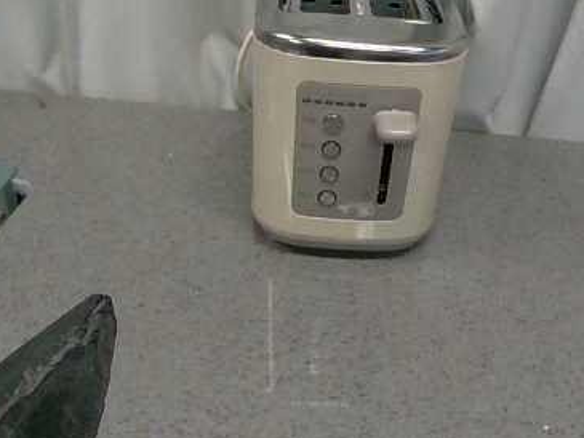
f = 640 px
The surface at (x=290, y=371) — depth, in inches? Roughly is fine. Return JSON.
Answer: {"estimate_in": 17}
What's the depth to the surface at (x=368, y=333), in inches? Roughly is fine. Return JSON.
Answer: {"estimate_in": 18}
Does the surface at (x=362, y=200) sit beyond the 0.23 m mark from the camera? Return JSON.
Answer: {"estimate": true}
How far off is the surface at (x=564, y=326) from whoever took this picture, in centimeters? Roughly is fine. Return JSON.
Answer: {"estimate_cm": 46}
